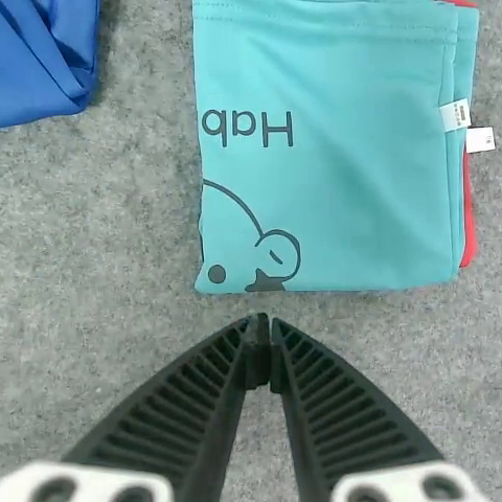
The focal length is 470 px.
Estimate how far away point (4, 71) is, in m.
0.25
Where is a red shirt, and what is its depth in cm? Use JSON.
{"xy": [466, 209], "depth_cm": 27.5}
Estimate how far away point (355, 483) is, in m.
0.07
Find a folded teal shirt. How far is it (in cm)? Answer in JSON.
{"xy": [322, 157], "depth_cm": 25.3}
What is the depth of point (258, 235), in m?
0.25
